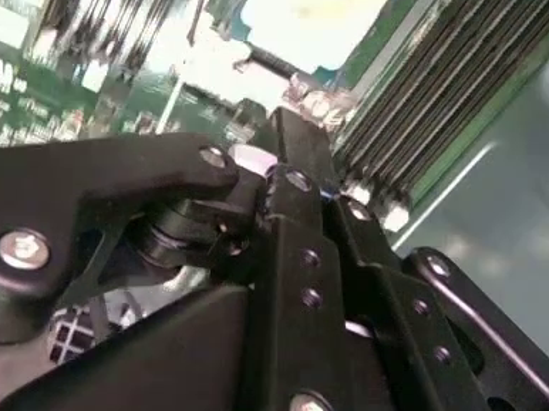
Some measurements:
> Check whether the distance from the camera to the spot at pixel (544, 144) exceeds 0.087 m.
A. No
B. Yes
B.
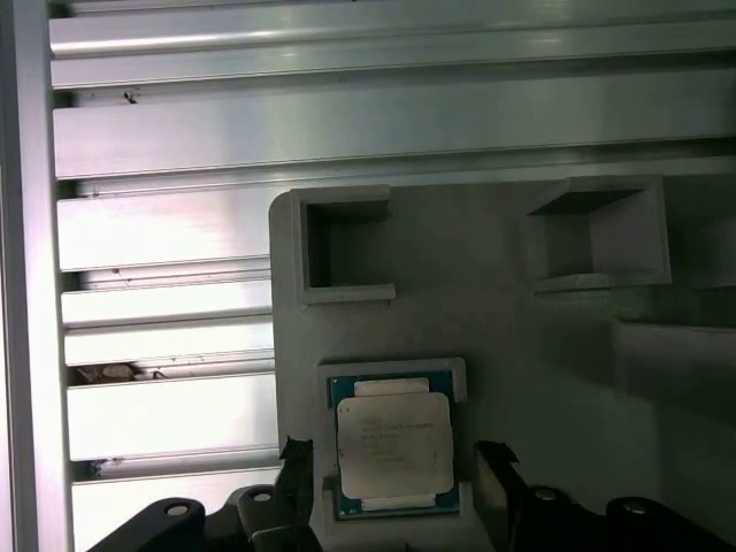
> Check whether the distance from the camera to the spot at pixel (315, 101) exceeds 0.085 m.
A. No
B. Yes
B.
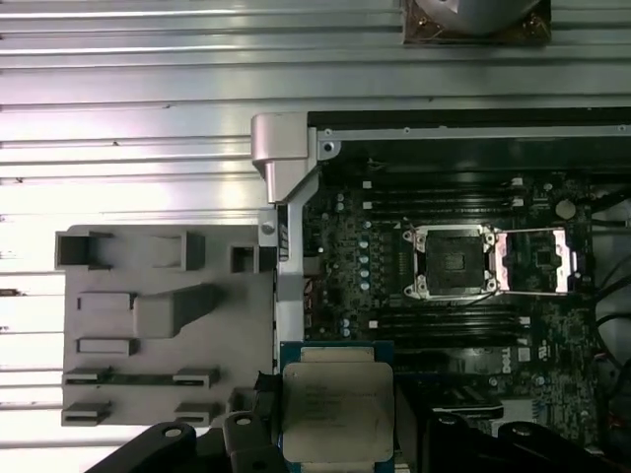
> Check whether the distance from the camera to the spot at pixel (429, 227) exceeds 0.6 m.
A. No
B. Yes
A.
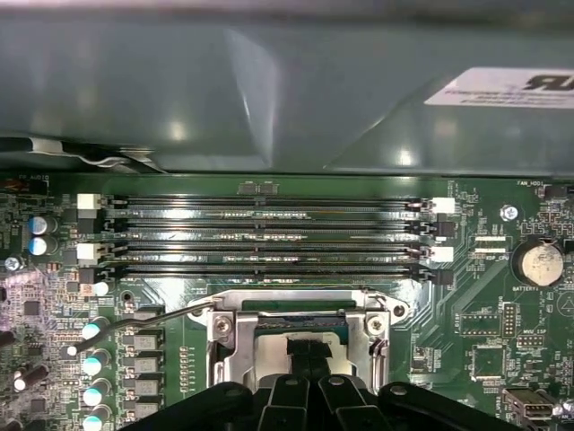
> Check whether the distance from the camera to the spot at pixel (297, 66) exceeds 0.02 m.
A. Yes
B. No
A.
